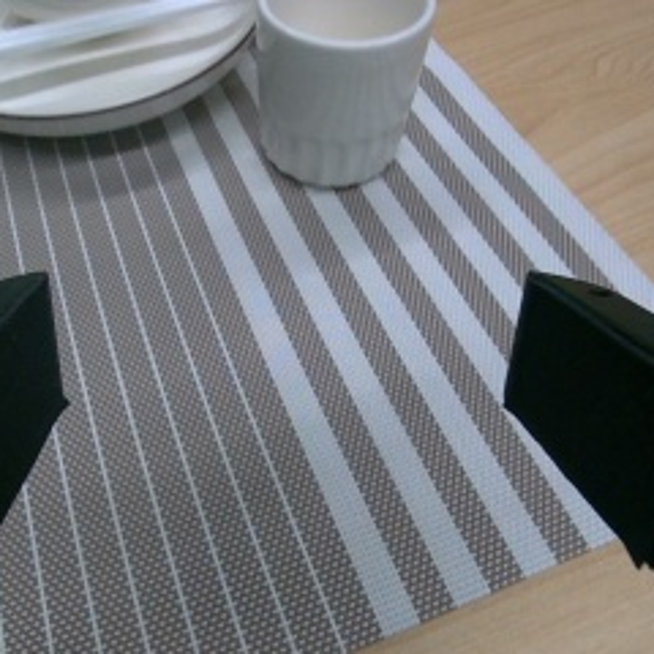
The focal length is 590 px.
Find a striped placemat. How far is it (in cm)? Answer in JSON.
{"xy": [243, 410], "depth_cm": 20.4}
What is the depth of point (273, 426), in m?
0.20
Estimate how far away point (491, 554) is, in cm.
17.7
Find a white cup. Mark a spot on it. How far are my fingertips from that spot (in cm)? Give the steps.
Where the fingertips would meet: pixel (274, 301), depth ≈ 10.8 cm
White cup: pixel (339, 83), depth ≈ 20.8 cm
Ahead = object depth − fingertip depth = 20.8 − 10.8 = 10.0 cm
Right of the fingertips ≈ 2.7 cm
Down from the fingertips ≈ -8.1 cm
Distance = √(ahead² + right² + down²) = √(10.0² + 2.7² + (-8.1)²) = 13.1 cm
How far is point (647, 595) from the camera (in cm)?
17.0
